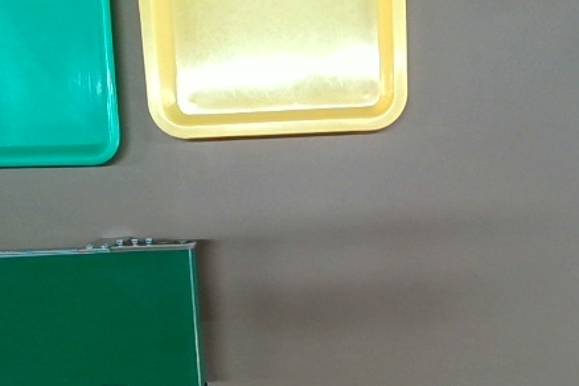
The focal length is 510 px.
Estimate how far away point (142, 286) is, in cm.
50.8
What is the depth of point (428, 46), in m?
0.537
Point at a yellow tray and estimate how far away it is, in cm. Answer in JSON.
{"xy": [271, 17], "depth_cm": 53.2}
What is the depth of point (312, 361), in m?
0.589
